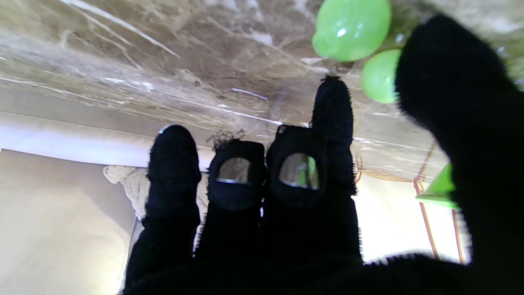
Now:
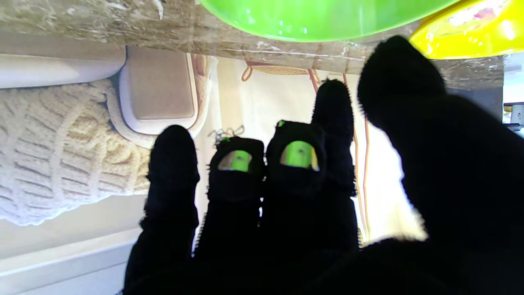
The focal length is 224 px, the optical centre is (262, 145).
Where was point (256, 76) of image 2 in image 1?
[362, 178]
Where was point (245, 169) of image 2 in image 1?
moved
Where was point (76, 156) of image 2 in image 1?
hidden
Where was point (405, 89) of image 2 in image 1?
on the gripper
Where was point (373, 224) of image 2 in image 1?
out of view
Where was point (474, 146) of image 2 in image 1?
on the gripper
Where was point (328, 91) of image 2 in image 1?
on the gripper
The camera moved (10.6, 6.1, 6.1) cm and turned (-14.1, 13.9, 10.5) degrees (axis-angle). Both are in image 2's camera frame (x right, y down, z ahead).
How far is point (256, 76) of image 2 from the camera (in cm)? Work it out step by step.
Match in image 1: (362, 178)
Lens distortion: small
Corrected for the turn = (362, 178) rotated by (14.1, -13.9, -10.5) degrees = (301, 110)
Shift in x = 301 − 256 = 45 px
Pixels from centre = 301 − 262 = 39 px
Depth = (focal length × move right − pixels from centre × move ahead) ÷ shift = (224 × 10.6 − 39 × 6.1) ÷ 45 = (2374.4 − 237.9) ÷ 45 = 2136.5 ÷ 45 = 47.5 cm
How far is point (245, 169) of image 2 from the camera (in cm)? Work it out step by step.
Match in image 1: it moved, so can't triangulate
Depth ≈ 8.7 cm
